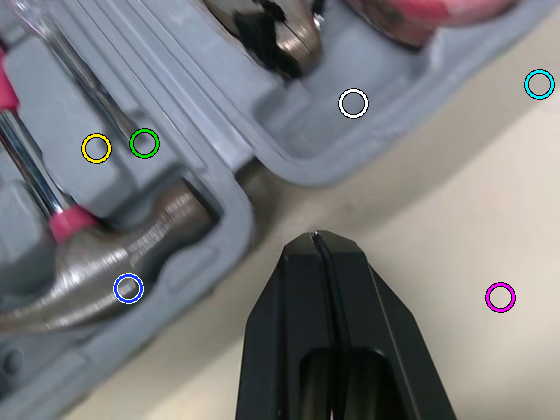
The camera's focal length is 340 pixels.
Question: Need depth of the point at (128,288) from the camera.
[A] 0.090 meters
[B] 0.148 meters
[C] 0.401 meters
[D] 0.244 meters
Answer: A

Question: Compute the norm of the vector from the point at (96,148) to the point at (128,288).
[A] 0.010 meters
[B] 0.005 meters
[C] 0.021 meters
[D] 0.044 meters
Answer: D

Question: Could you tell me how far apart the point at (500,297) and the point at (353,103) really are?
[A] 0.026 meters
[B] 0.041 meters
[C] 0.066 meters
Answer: C

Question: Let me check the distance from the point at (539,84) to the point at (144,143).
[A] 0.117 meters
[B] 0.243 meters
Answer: A

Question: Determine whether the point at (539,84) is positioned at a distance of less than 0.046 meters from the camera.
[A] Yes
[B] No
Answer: B

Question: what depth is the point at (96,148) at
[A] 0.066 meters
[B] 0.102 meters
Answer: B

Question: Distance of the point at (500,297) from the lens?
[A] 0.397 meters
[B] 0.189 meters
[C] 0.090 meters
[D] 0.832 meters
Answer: C

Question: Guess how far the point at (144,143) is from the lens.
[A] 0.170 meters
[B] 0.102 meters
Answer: B

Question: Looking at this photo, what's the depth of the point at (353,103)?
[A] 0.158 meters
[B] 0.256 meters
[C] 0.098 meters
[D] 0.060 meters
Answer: C

